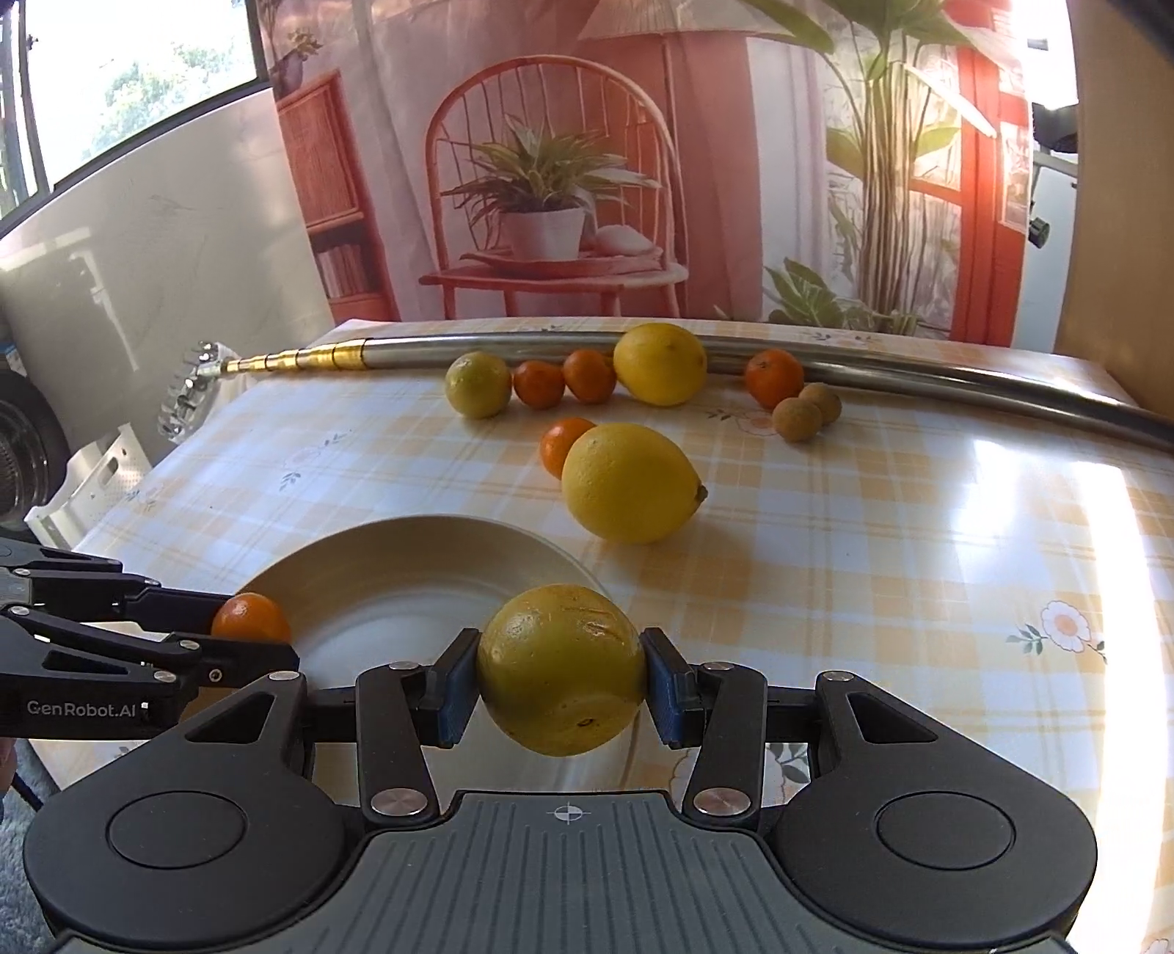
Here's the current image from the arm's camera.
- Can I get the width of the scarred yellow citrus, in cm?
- 3.8 cm
